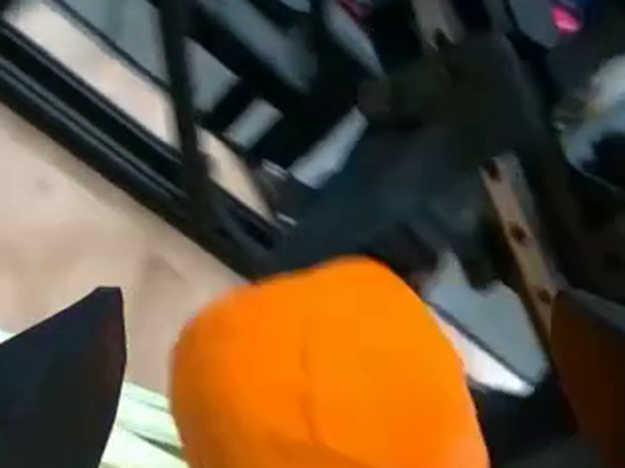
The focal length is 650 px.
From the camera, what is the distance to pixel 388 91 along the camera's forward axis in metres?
0.185

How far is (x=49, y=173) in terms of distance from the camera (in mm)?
459

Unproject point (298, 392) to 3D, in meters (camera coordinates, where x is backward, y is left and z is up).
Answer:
(-0.123, 0.003, -0.029)

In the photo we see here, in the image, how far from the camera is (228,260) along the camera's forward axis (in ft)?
1.786

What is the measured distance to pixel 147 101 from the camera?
24.15 inches

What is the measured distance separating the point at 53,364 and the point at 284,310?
0.059 m

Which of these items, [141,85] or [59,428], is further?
[141,85]

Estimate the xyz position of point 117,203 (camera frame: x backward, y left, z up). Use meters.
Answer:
(-0.493, 0.149, 0.023)

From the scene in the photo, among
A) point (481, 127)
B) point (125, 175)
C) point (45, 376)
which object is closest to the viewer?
point (45, 376)

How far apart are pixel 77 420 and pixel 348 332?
5.9cm

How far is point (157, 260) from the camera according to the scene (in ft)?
1.592

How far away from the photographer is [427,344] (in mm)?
134

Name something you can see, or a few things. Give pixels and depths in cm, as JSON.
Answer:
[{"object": "orange", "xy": [334, 408], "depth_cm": 12.3}]

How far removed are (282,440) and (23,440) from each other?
59 mm

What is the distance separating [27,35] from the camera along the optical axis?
52.4 cm

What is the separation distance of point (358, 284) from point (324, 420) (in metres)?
0.029

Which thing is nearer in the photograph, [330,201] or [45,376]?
[45,376]

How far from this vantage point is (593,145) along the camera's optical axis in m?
0.181
